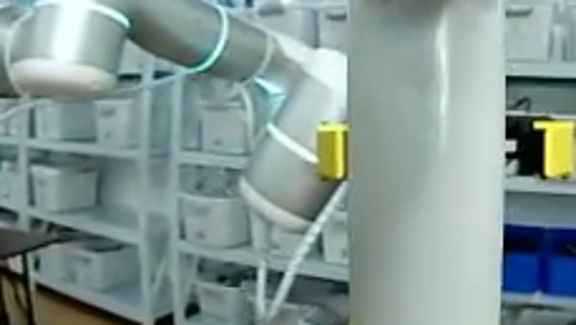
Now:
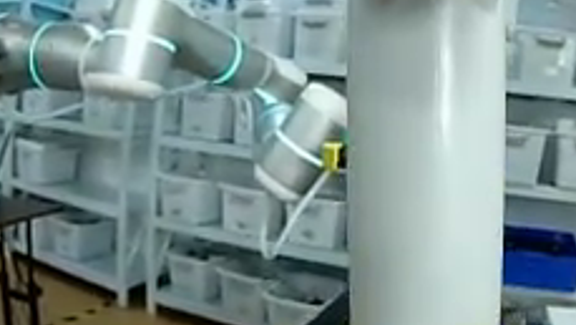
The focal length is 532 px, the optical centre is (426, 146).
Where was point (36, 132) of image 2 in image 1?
[53, 157]
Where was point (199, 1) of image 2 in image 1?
[215, 5]
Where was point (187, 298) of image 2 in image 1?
out of view
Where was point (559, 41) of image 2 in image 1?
out of view
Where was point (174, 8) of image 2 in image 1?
out of view
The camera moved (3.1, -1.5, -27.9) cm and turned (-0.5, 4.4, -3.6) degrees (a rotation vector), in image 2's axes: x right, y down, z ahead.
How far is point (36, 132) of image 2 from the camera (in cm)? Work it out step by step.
Match in image 1: (53, 157)
Lens distortion: too large to triangulate
Estimated depth ≈ 305.7 cm
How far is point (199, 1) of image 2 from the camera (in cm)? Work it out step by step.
Match in image 1: (215, 5)
Lens distortion: too large to triangulate
Estimated depth ≈ 294.3 cm
